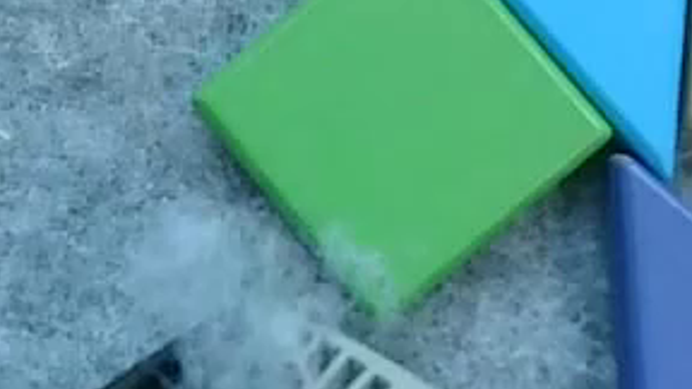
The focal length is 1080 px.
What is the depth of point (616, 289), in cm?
12.3
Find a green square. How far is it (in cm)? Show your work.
Location: (395, 114)
Edge pixels: (286, 216), (513, 20)
Size in the image = sqrt((513 - 286)**2 + (216 - 20)**2) = 300 px
Physical size ~ 3.4 cm
Distance = focal length * physical size / size in the image = 1080 * 3.4 / 300 = 12.2 cm
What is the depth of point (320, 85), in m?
0.12
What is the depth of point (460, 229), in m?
0.12
